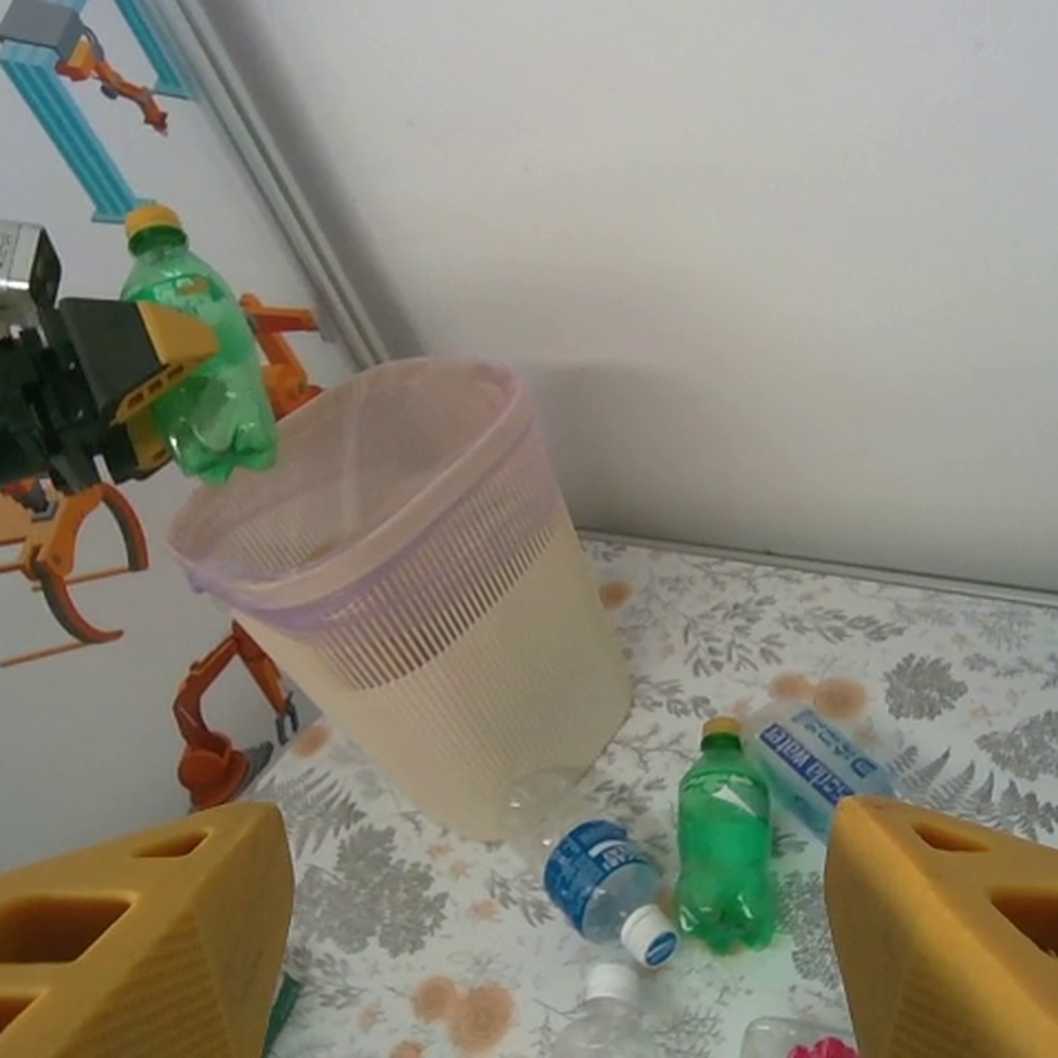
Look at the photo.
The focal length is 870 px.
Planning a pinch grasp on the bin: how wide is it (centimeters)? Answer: Close to 22.4 cm.
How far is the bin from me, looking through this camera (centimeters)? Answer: The depth is 57.1 cm.
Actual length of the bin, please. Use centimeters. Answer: It comes to about 37.1 cm.
